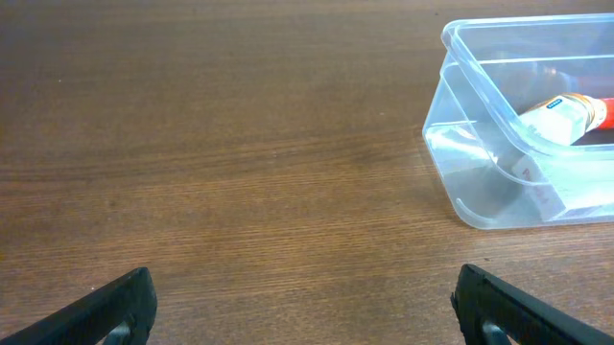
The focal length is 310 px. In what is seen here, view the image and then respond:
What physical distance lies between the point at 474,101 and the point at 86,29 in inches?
18.64

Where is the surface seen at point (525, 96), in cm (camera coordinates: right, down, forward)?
(20.1, -7.2, 28.7)

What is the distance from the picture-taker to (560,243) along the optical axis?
229 millimetres

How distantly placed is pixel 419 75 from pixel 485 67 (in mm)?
104

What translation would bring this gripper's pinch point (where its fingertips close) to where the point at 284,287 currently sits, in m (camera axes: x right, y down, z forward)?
(-0.015, 0.043, 0.112)

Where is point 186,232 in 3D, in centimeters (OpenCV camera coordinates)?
(-9.1, 4.4, 23.0)

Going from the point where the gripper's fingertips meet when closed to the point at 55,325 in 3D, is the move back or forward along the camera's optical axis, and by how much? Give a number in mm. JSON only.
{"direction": "back", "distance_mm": 34}

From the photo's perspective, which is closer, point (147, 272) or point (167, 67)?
point (147, 272)

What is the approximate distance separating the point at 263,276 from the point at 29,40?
0.435 m

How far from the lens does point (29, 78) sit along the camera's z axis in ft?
1.119

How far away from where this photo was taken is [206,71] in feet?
1.157

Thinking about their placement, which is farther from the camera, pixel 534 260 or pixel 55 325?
pixel 534 260

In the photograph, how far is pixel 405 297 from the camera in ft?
0.671

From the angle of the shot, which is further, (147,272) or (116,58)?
(116,58)

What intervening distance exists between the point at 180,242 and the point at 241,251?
0.148 ft

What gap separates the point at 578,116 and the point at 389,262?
198 mm

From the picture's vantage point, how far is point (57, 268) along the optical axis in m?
0.212

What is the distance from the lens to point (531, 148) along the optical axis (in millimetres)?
154

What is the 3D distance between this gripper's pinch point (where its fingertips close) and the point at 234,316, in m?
0.124

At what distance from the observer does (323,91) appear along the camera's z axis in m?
0.333

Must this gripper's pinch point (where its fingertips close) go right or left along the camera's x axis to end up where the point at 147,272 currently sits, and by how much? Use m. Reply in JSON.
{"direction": "left", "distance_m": 0.048}

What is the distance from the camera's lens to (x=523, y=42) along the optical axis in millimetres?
239

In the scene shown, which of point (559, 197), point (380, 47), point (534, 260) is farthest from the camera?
point (380, 47)

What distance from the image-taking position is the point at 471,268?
0.089 meters

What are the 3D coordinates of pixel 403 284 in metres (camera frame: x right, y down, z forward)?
(0.064, 0.075, 0.210)

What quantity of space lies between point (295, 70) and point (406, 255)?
23.6 centimetres

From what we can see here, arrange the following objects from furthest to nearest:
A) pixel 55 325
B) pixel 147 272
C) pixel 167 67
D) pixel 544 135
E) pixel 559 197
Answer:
pixel 167 67 > pixel 544 135 > pixel 559 197 > pixel 147 272 > pixel 55 325
